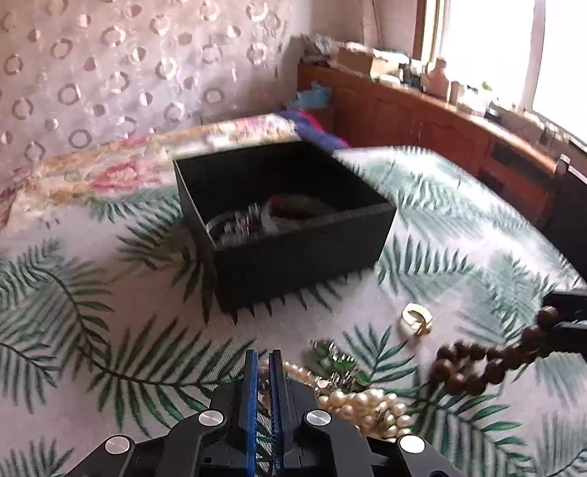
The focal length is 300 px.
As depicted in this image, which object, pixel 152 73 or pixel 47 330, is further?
pixel 152 73

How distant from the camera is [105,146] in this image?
111.4 cm

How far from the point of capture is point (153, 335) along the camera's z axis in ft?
0.539

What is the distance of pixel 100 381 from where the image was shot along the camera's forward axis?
134mm

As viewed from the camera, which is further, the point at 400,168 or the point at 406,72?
the point at 406,72

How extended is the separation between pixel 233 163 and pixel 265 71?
2026 mm

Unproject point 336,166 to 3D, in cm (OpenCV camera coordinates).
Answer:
(3.7, -6.0, 24.6)

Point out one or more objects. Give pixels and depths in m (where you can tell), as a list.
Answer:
- gold ring [415,320]
- brown wooden bead bracelet [484,367]
- leaf-print cloth [69,343]: 0.149 m
- pearl necklace [362,406]
- black open box [289,226]
- floral cloth [108,172]: 0.955 m

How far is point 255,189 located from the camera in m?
0.273

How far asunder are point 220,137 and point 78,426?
1.238 m

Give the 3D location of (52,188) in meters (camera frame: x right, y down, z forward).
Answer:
(-0.868, -0.227, 0.836)

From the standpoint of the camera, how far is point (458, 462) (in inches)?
4.52

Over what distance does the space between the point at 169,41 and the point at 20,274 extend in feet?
6.250

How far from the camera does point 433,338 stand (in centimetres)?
18.2

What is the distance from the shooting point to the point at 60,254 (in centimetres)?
21.3

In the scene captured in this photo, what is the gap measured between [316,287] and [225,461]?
0.509 feet

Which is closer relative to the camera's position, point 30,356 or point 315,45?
point 30,356

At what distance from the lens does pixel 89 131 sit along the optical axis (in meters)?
1.521
